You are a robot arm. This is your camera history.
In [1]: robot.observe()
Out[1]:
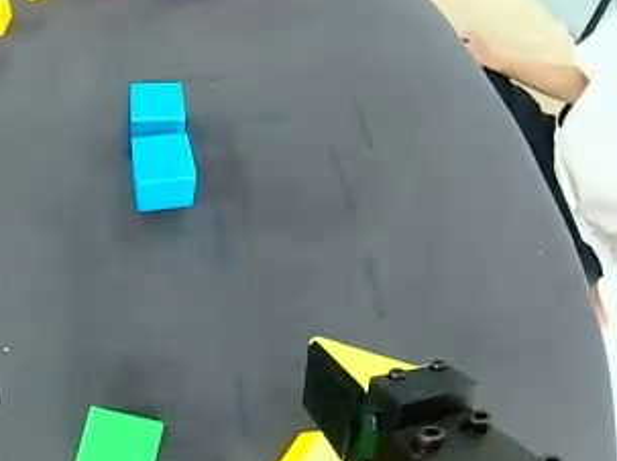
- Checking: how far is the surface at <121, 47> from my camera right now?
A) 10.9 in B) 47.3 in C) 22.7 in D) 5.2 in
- A
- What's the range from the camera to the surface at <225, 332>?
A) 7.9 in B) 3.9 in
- A
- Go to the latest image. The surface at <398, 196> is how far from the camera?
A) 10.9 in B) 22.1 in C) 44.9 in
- A
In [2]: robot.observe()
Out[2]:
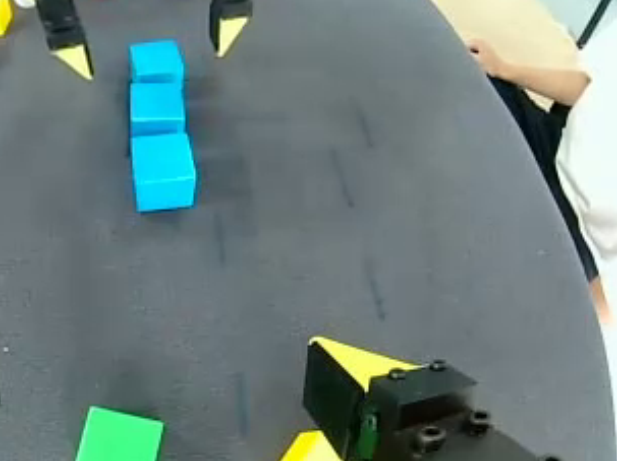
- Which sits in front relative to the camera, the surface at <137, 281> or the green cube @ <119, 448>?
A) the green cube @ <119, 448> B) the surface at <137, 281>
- A
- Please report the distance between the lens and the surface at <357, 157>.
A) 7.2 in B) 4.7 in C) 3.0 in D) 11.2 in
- D
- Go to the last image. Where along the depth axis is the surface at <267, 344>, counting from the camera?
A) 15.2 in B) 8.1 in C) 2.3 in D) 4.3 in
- B
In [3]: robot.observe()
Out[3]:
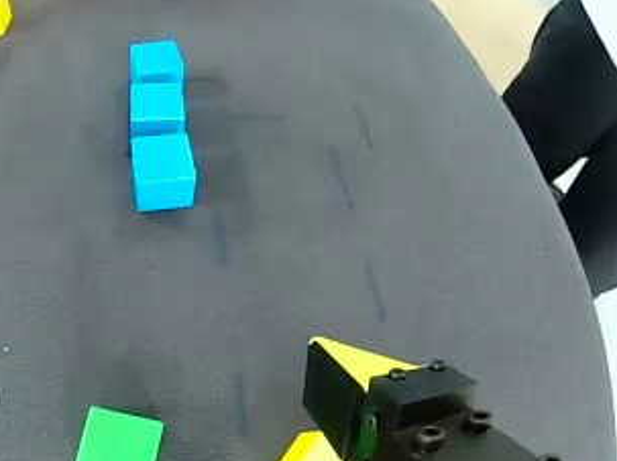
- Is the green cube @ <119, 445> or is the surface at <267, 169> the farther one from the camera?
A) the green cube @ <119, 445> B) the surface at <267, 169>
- B
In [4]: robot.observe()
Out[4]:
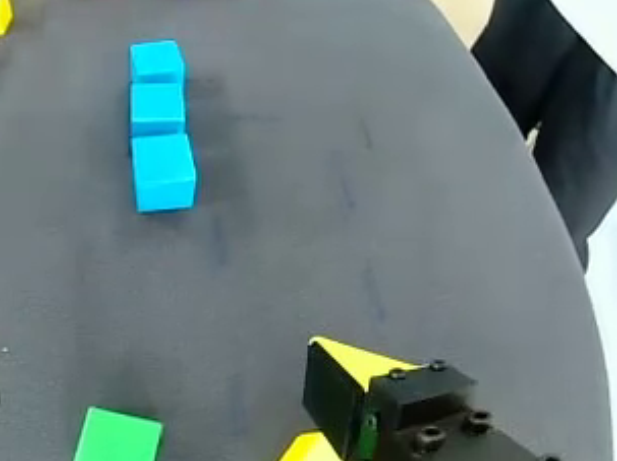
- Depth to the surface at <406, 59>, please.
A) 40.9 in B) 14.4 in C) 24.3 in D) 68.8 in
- B
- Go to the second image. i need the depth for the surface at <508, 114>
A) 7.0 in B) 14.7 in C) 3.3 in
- B
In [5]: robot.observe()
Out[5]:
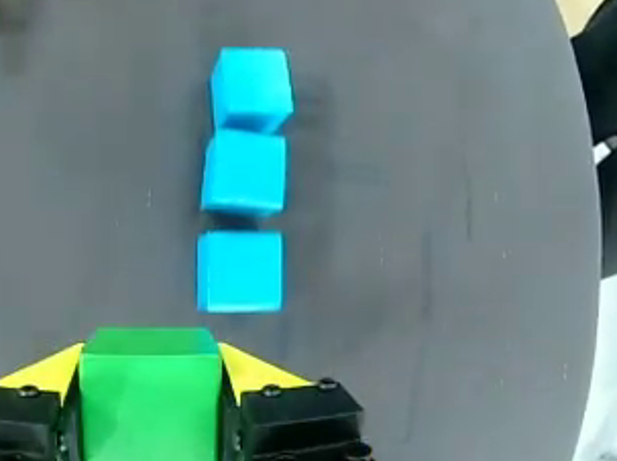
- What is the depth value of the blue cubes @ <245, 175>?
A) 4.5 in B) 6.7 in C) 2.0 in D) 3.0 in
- B
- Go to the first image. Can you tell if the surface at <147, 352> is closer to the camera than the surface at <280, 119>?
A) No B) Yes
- B
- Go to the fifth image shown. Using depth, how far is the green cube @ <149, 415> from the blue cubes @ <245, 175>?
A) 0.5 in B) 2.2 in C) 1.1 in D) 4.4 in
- D
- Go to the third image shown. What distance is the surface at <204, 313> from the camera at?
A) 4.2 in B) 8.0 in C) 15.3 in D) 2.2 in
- B
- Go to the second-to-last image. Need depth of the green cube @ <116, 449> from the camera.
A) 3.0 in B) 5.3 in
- B
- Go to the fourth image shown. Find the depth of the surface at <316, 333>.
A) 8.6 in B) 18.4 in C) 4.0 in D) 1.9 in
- A
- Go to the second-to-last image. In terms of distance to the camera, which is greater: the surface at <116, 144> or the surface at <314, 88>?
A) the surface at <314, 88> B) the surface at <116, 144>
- A
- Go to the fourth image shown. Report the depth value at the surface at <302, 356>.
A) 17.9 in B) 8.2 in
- B
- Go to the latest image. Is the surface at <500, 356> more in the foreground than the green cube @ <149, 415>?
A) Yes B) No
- B
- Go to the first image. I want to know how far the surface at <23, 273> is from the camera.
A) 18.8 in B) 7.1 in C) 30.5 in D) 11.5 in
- B
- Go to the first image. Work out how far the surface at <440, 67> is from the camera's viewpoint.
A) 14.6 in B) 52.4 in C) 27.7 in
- A
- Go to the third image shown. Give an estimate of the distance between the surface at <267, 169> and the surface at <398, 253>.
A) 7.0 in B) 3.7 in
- B
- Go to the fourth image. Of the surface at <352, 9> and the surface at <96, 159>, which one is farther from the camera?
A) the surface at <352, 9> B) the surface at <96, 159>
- A
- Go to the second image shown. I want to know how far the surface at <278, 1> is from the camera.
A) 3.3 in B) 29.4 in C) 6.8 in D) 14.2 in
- D
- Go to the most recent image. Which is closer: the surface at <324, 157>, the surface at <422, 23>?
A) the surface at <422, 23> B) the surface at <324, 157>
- B
